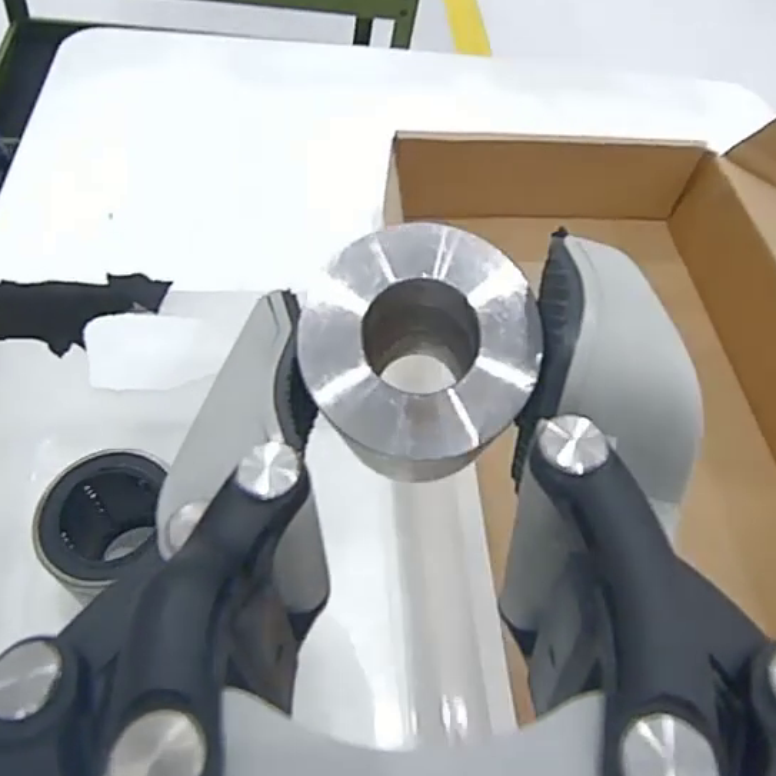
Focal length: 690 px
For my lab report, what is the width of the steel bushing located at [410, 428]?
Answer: ~4.0 cm.
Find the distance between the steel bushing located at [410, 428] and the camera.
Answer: ~10.7 cm.
